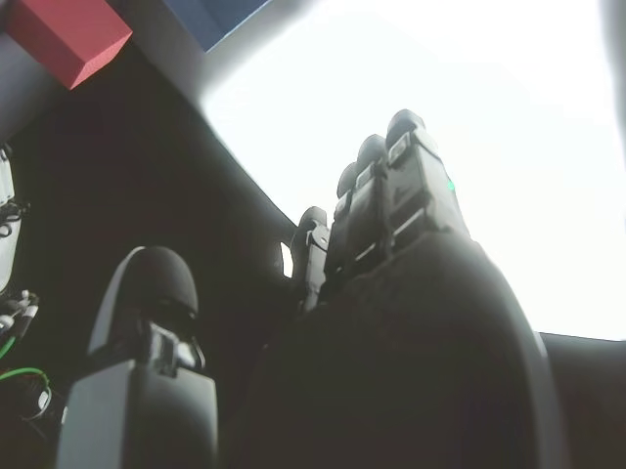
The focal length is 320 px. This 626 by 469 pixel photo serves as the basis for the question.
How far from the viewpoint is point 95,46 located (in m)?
0.293

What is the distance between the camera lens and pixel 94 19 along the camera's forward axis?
294 mm
